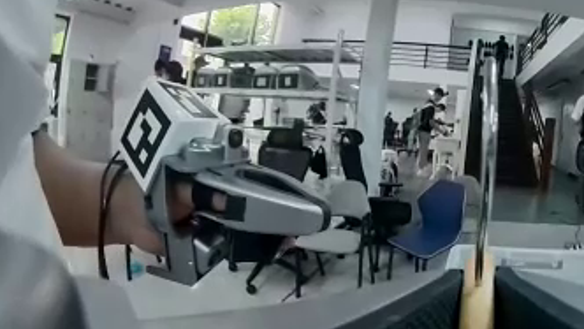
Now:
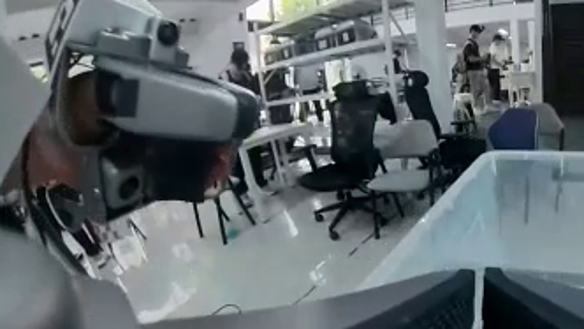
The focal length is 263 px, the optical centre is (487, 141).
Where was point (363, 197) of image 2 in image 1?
[282, 252]
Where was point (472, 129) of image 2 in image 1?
[396, 190]
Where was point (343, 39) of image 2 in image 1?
[285, 82]
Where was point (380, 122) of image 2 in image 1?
[310, 175]
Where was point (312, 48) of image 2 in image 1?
[249, 83]
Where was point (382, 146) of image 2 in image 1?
hidden
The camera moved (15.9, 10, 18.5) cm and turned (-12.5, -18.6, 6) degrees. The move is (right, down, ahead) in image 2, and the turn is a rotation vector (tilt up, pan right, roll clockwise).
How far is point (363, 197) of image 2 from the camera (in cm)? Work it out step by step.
In image 1: (282, 252)
Lens distortion: too large to triangulate
Estimated depth: about 210.1 cm
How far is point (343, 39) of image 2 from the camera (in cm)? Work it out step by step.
In image 1: (285, 82)
Lens distortion: too large to triangulate
Estimated depth: about 228.5 cm
